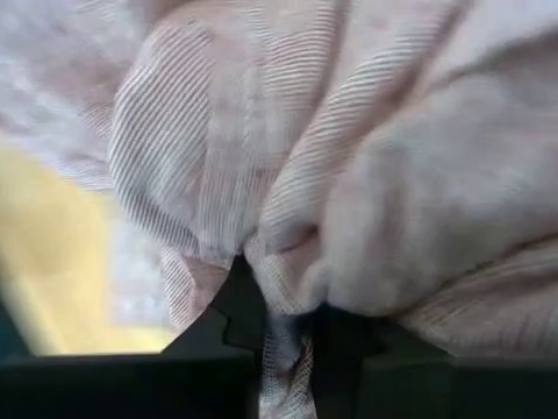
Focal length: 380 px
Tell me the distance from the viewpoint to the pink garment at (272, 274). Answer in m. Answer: 0.097 m.
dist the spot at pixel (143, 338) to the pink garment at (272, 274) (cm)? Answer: 11.2 cm.
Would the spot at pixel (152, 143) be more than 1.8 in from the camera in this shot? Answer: Yes.
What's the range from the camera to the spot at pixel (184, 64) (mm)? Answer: 111 mm.
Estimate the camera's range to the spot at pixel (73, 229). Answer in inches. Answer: 7.7 in.
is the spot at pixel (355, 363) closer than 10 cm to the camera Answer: Yes.
